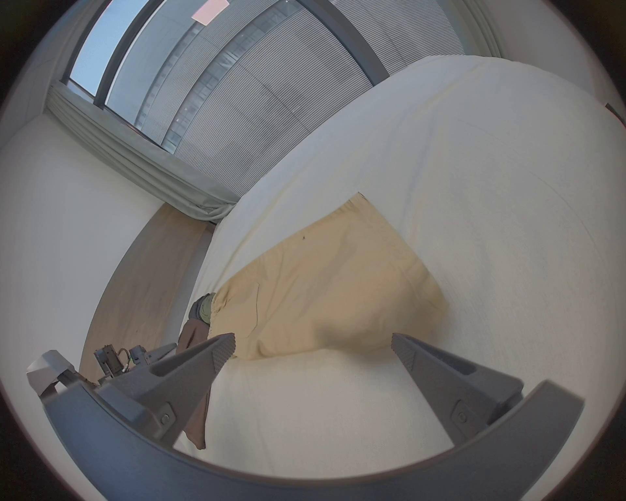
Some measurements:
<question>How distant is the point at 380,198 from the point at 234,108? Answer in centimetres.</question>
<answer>Around 117.2 cm</answer>
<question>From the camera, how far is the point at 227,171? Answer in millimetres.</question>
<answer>Around 1120 mm</answer>
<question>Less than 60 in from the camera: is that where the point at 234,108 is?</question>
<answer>Yes</answer>
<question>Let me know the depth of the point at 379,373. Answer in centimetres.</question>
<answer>Around 15.2 cm</answer>
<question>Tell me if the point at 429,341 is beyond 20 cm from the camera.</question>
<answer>No</answer>
